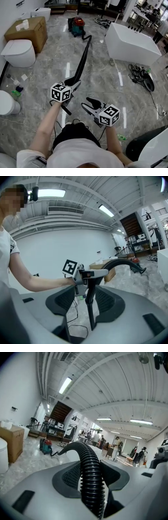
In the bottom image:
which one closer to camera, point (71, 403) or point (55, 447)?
point (55, 447)
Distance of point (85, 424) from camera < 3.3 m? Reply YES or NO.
NO
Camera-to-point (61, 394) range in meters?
~2.58 m
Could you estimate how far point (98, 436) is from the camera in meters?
~3.78 m
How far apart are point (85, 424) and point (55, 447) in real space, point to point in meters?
~4.02 m
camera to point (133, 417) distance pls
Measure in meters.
~1.96 m
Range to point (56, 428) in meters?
~2.79 m
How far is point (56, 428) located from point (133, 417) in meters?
~4.60 m
